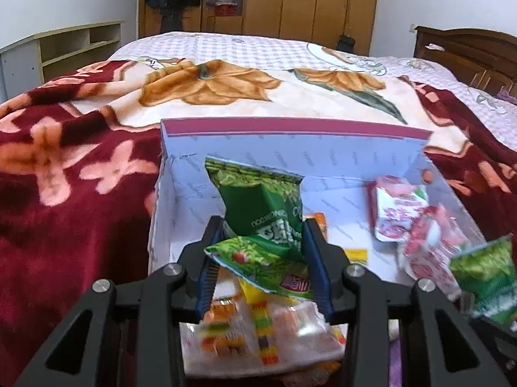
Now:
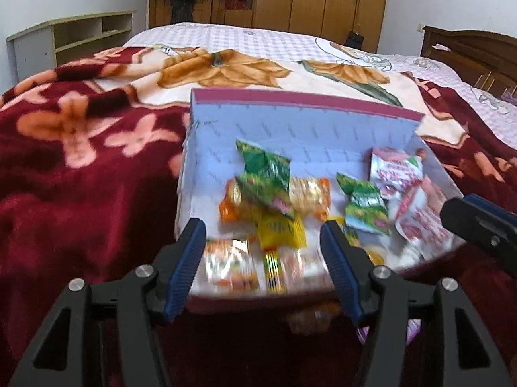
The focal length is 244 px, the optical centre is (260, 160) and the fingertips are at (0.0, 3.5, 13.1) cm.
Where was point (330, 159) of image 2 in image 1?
[327, 186]
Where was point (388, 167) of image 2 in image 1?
[396, 204]
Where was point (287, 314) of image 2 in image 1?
[281, 375]
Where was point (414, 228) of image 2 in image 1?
[424, 267]
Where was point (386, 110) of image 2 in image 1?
[390, 131]
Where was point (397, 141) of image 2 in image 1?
[402, 161]
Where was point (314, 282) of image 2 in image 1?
[310, 341]
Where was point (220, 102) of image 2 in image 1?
[195, 134]
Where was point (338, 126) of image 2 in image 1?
[336, 152]
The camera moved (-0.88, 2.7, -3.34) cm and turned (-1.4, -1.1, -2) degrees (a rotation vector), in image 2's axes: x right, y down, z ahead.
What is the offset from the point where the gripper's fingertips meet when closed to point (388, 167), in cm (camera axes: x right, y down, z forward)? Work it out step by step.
Same point in image 1: (396, 204)
Lens distortion: too large to triangulate
Depth by eye ≈ 24.8 cm
Right of the camera ≈ 14.3 cm
Down from the camera ≈ 0.8 cm
From the fingertips = (right, down, depth) − fingertips = (14.3, 0.8, 24.8) − (0.0, 3.5, 13.1) = (14.3, -2.7, 11.7) cm
If I closed now, would that point be between the fingertips? no
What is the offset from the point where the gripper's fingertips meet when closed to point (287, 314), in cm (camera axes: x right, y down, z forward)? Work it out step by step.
Same point in image 1: (281, 375)
Lens distortion: too large to triangulate
Depth by eye ≈ 15.2 cm
Right of the camera ≈ 2.0 cm
Down from the camera ≈ 11.2 cm
From the fingertips = (right, down, depth) − fingertips = (2.0, 11.2, 15.2) − (0.0, 3.5, 13.1) = (2.0, 7.7, 2.1) cm
If I closed now, would that point be between the fingertips? no
